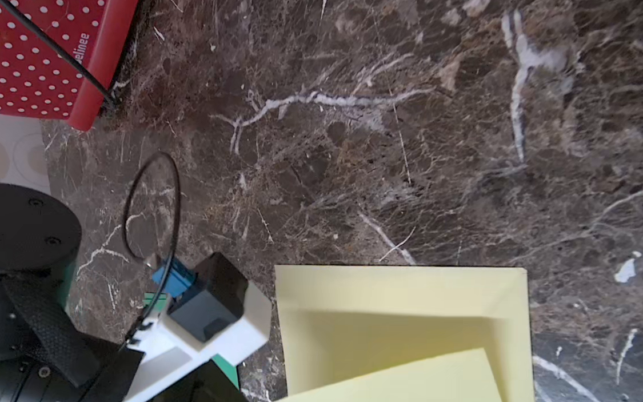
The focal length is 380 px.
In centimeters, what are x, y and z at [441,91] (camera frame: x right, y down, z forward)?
(7.0, -5.8, 23.4)

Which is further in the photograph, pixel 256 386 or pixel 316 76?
pixel 256 386

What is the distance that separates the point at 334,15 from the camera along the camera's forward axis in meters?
0.282

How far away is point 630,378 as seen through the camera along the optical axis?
6.95 inches

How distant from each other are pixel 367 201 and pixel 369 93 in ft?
0.218

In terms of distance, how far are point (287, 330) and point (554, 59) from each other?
0.256 m

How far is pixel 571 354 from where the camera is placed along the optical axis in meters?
0.192

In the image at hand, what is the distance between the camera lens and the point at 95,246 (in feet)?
1.972

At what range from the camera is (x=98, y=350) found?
0.217 meters

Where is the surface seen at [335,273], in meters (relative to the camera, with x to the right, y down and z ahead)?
(0.010, 0.052, 0.289)

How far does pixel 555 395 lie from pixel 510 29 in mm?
180

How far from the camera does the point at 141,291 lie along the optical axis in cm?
50.6

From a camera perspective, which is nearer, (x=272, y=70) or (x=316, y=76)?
(x=316, y=76)

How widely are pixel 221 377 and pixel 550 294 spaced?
0.202 meters

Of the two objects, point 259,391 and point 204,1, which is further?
point 204,1

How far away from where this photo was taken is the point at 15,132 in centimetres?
77.0

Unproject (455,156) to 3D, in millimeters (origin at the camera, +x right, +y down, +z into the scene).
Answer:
(78, -22, 229)

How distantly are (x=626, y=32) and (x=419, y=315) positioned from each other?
0.168 m

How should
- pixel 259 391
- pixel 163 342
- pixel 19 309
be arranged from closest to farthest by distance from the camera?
pixel 19 309 → pixel 163 342 → pixel 259 391

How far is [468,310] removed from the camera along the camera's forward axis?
22.5cm

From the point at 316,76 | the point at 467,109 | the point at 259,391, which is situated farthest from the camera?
the point at 259,391

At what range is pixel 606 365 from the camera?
183 mm
